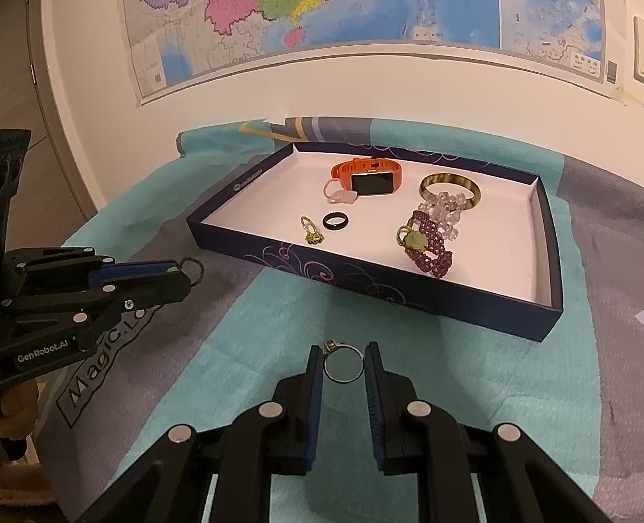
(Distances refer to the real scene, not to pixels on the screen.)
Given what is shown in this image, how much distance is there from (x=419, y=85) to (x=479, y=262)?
0.826 feet

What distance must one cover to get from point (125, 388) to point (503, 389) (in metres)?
0.241

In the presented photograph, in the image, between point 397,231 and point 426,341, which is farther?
point 397,231

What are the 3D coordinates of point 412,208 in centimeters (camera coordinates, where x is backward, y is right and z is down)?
(-26.1, 8.3, -5.0)

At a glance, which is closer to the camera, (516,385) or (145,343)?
(516,385)

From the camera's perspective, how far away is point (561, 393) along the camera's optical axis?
11.3 centimetres

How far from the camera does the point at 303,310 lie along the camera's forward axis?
19.3 centimetres

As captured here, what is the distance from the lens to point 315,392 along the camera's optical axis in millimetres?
90

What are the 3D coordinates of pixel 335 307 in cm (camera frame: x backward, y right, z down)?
(-19.1, 0.9, 3.0)

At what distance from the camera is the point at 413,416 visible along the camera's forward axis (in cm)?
7.1

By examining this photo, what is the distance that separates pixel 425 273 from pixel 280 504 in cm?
17.1

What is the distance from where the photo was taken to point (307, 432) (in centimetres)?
7.2

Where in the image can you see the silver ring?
[342,364]

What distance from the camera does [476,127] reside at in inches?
12.10

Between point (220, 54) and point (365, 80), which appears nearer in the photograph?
point (365, 80)

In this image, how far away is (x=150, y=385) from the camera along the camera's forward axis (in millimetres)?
161

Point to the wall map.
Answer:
(340,1)

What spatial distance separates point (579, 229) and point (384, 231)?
201 mm

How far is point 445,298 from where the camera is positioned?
160mm
